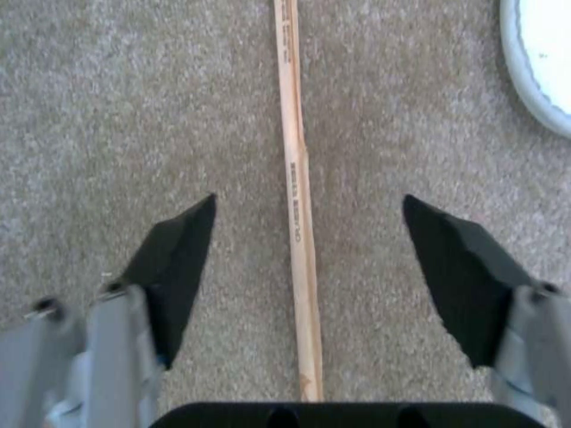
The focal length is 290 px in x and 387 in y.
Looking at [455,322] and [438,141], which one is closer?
[455,322]

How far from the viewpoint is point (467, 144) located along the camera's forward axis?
0.19 m

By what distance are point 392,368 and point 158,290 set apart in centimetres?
16.0

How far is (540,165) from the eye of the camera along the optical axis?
0.19m

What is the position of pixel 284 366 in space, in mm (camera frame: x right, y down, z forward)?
(-2, 73, 186)

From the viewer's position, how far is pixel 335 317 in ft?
0.61

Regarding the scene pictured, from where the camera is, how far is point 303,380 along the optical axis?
0.556 feet

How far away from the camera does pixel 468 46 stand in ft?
0.65

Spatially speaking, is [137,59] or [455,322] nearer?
[455,322]

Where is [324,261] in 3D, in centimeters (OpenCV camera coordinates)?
(2.4, 2.3, 18.9)

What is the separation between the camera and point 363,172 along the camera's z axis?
0.629 feet

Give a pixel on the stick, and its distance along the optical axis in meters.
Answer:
(298,202), 0.174 meters

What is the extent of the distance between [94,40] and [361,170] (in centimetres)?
19.2

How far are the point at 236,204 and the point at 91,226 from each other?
0.10 meters

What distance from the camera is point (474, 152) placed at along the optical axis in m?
0.19

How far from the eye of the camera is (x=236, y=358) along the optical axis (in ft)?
0.61

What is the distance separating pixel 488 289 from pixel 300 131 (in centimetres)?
12.0

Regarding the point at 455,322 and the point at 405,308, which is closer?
the point at 455,322
